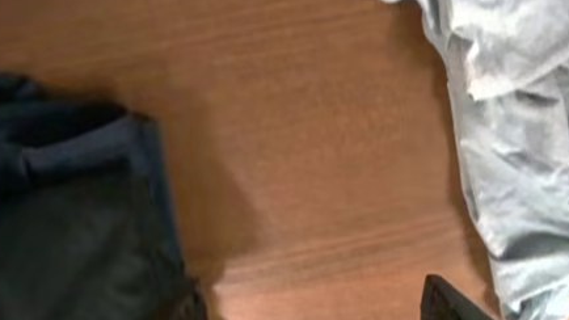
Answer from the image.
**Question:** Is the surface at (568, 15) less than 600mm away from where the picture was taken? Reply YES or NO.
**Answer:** YES

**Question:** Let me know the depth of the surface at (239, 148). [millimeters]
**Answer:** 317mm

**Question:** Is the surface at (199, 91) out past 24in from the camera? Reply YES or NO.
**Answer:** NO

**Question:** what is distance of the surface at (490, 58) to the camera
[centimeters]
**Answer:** 27.6cm

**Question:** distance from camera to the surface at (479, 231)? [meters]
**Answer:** 0.300m

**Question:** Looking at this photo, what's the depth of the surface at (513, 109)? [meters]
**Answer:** 0.280m

